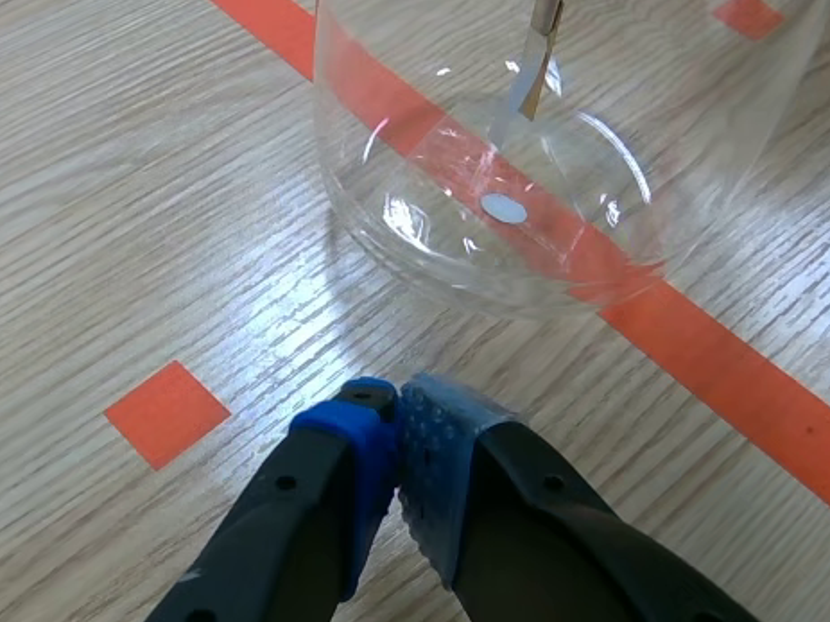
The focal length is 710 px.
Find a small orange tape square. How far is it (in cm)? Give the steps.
Location: (171, 411)
Edge pixels: (130, 442), (202, 385)
Span in the image = √((202 − 130)² + (442 − 385)²) = 92 px
True span ≈ 2.0 cm
Distance = focal length × true span ÷ span in the image = 710 × 2.0 ÷ 92 = 15.4 cm
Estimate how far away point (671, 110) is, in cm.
19.8
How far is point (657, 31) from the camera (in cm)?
21.6
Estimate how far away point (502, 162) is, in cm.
18.9
